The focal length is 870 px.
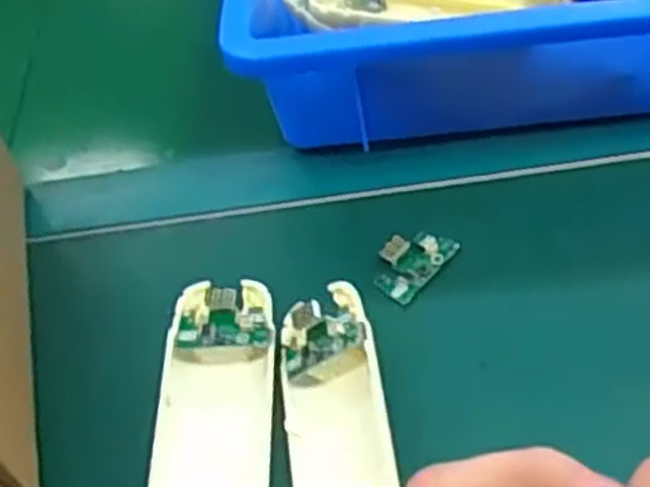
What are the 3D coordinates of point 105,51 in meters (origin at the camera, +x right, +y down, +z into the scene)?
(-0.343, -0.302, 1.419)

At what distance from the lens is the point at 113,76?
4.807ft

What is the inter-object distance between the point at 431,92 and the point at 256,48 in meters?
0.090

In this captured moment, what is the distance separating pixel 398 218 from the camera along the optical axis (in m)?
0.422

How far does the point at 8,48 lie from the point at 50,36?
0.201ft

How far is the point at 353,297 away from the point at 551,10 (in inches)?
6.60

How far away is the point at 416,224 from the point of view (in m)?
0.418

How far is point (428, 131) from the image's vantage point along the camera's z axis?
1.477 ft

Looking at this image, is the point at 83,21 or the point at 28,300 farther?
the point at 83,21

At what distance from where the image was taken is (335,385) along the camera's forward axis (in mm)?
372

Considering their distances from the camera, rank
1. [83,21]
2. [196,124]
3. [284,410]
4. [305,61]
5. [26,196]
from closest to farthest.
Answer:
[284,410] → [305,61] → [26,196] → [83,21] → [196,124]

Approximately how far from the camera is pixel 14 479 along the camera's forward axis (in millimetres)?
332

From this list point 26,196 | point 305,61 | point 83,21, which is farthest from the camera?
point 83,21

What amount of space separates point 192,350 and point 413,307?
0.099 meters

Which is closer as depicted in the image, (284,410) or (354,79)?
(284,410)

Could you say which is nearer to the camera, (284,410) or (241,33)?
(284,410)

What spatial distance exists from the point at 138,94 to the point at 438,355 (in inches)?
47.98

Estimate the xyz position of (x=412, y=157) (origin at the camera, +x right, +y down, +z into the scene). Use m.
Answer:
(0.046, -0.045, 0.459)

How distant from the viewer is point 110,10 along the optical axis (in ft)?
4.502

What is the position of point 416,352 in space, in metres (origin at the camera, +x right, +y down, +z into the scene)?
(0.040, 0.048, 0.377)

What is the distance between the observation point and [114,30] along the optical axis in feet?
4.605

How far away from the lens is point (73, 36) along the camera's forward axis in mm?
1371

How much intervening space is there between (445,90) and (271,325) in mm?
147
